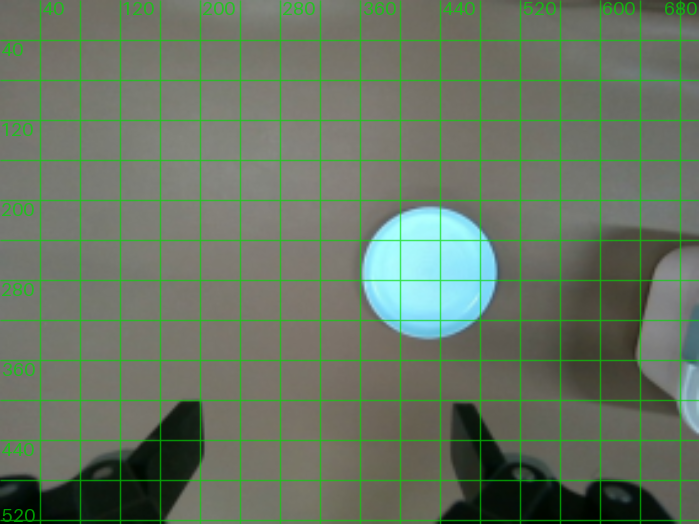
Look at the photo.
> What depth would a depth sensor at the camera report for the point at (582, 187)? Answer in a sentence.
The point at (582, 187) appears at a camera distance of 0.587 meters.
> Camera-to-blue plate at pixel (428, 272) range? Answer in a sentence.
The depth of the blue plate at pixel (428, 272) is 0.609 meters.
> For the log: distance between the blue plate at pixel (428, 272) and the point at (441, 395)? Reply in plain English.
Straight-line distance, the blue plate at pixel (428, 272) to the point at (441, 395): 0.191 meters.
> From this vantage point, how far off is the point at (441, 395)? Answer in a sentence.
The point at (441, 395) has a depth from the camera of 0.637 meters.
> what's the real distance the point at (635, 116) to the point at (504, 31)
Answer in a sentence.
Measured in 3D, the distance from the point at (635, 116) to the point at (504, 31) is 0.213 meters.
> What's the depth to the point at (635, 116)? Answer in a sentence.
Looking through the camera, the point at (635, 116) is about 0.571 meters away.
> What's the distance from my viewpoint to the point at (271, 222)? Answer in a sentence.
In camera coordinates, the point at (271, 222) has a depth of 0.627 meters.
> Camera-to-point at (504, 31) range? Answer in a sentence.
The picture puts the point at (504, 31) at a depth of 0.571 meters.
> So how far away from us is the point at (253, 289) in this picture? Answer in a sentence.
Judging by eye, the point at (253, 289) is 0.641 meters from the camera.
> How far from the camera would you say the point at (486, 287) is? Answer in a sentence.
The picture puts the point at (486, 287) at a depth of 0.599 meters.
